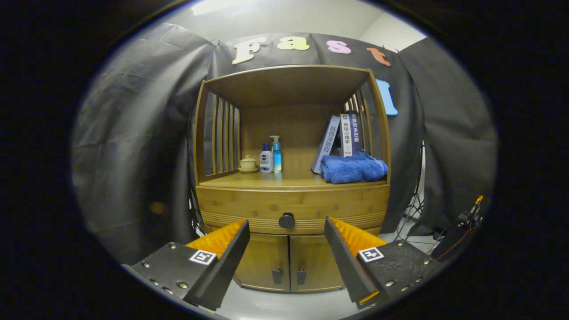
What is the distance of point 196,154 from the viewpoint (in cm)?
36.7

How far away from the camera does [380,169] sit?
0.994 feet

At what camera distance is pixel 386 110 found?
68.5 centimetres

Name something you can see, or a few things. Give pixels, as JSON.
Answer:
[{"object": "wooden cabinet", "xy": [291, 178]}]

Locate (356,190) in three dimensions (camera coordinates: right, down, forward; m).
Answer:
(0.160, 0.065, 0.312)

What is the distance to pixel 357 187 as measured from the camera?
31.7cm

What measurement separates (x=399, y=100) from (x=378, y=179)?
0.849 metres

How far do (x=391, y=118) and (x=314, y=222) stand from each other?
2.752 ft

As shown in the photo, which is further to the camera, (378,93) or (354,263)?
(378,93)

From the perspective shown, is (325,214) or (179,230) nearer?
(325,214)

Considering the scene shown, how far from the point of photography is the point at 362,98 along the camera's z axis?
16.08 inches

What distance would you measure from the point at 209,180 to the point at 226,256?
40.7 cm

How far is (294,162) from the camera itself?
26.82 inches

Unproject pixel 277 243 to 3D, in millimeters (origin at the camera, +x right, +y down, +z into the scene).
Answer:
(-28, 242, 345)

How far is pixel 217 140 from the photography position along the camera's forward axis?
493 mm

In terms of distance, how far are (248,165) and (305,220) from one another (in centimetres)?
37.3

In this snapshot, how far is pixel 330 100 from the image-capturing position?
0.591 m

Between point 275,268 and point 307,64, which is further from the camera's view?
point 307,64
